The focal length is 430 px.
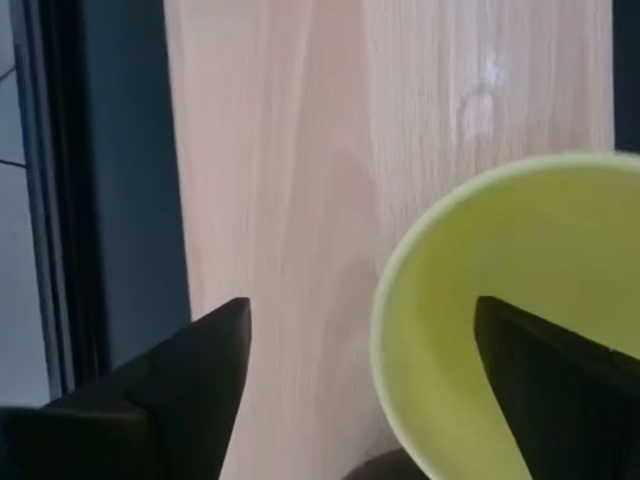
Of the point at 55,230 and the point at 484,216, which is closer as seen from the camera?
the point at 484,216

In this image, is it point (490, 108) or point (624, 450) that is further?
point (490, 108)

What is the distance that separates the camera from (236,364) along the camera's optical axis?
93 mm

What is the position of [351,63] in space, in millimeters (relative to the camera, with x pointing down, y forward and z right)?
(-79, 193, 14)

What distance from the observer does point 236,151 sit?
21.6cm

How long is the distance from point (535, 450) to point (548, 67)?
145mm

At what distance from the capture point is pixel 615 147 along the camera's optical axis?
163mm

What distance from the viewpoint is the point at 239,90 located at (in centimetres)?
21.3

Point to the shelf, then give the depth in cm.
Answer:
(336, 148), 19.9 cm

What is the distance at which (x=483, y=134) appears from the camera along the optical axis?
0.176m

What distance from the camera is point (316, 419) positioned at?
211 millimetres

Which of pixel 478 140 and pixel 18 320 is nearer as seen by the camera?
pixel 478 140

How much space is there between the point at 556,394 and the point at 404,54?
154 millimetres

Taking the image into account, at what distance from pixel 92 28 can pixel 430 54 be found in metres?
0.238

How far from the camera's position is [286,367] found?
215mm

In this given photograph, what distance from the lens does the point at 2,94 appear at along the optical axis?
1389mm

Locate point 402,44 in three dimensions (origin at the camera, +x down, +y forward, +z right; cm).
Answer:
(-8.4, 18.4, 3.5)

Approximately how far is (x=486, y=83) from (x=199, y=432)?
165 mm
